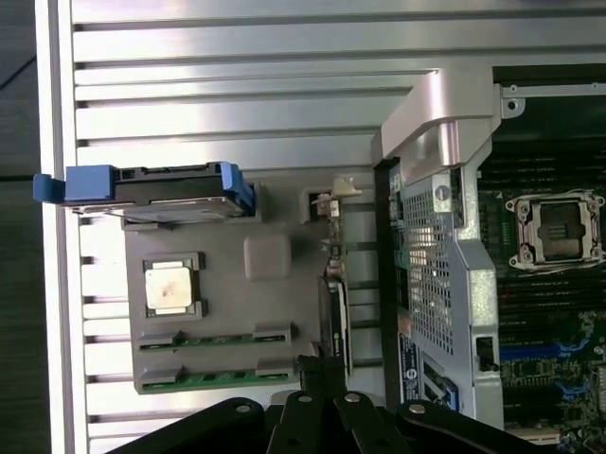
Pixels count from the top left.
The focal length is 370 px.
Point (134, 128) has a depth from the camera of 380 mm.
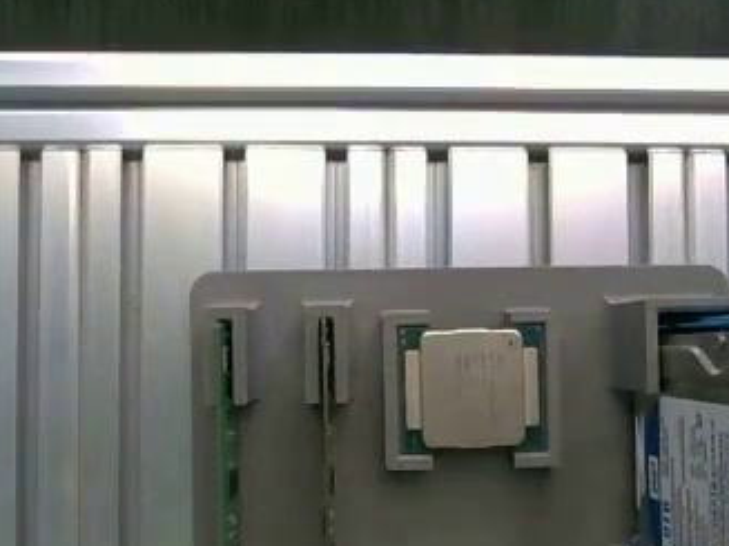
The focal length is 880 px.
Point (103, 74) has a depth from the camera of 349 mm.
